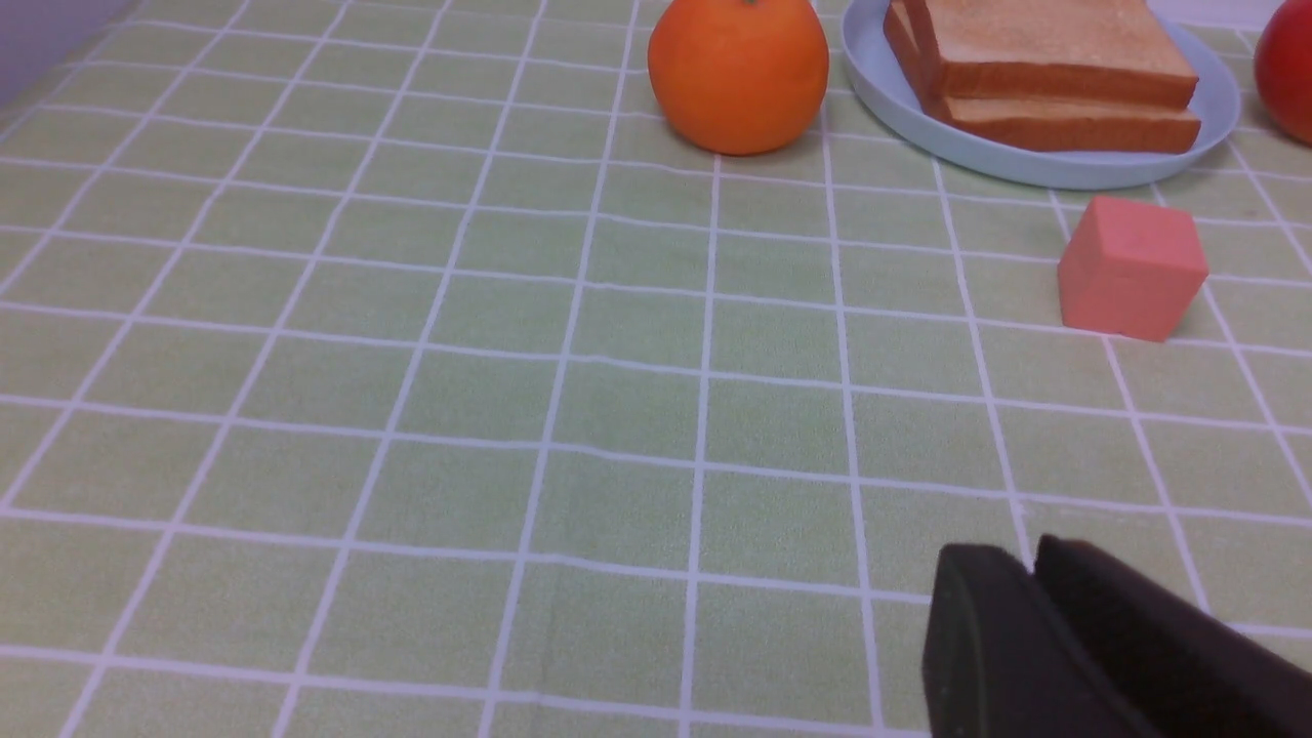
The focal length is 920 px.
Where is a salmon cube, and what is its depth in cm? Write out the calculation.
Pixel: (1131, 268)
Edge pixels: (1122, 335), (1144, 203)
Span in the image = √((1144 − 1122)² + (335 − 203)²) = 134 px
True span ≈ 4.8 cm
Depth = focal length × true span ÷ span in the image = 920 × 4.8 ÷ 134 = 33.0 cm
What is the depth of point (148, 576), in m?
0.244
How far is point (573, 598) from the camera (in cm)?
24.8
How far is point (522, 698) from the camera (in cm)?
22.8
